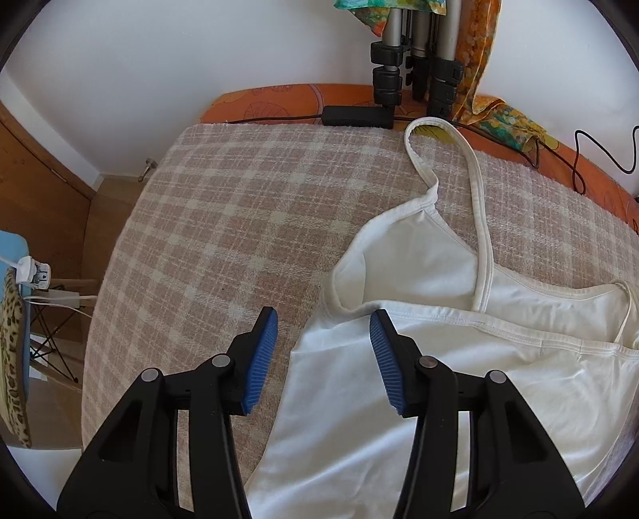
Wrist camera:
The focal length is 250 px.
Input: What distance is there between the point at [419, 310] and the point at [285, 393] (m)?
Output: 0.101 m.
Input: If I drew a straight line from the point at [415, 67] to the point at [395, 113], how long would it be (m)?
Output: 0.055 m.
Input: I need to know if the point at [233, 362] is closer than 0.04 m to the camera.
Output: No.
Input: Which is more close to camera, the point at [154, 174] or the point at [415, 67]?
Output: The point at [415, 67].
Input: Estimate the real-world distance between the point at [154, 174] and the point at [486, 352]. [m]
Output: 0.385 m.
